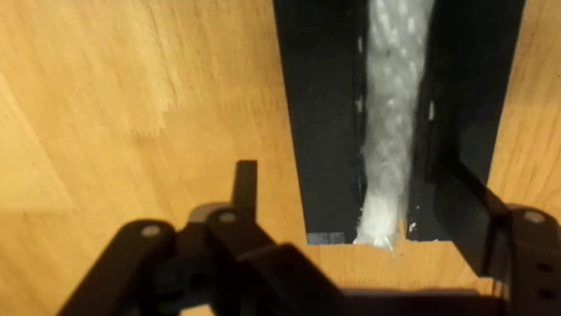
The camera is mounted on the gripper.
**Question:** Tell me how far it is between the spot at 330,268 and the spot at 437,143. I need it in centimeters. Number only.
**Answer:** 17.8

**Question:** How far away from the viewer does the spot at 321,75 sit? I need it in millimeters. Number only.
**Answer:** 145

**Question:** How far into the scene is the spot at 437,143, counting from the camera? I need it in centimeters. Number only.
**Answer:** 15.8

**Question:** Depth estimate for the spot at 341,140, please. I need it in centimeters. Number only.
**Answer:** 16.1

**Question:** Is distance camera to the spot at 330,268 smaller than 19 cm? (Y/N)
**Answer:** N.

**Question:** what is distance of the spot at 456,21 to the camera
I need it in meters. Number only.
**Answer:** 0.129

